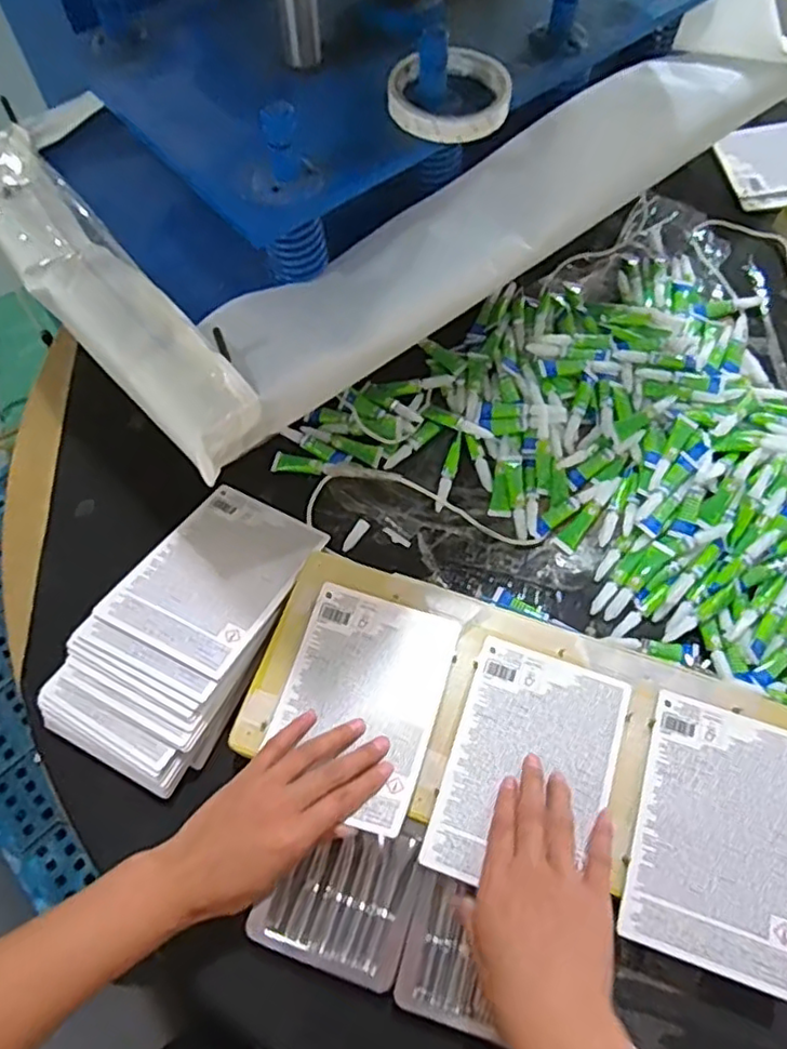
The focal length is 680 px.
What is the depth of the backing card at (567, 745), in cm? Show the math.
Edge pixels: (544, 654), (474, 885)
Actual size ≈ 17.4 cm
Size in pixels = √((544 − 474)² + (885 − 654)²) = 241 px
Depth = focal length × actual size ÷ size in pixels = 680 × 17.4 ÷ 241 = 49.1 cm
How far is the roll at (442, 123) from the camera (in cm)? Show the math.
Edge pixels: (386, 94), (512, 94)
Actual size ≈ 9.4 cm
Size in pixels = 512 − 386 = 126 px
Depth = focal length × actual size ÷ size in pixels = 680 × 9.4 ÷ 126 = 50.7 cm
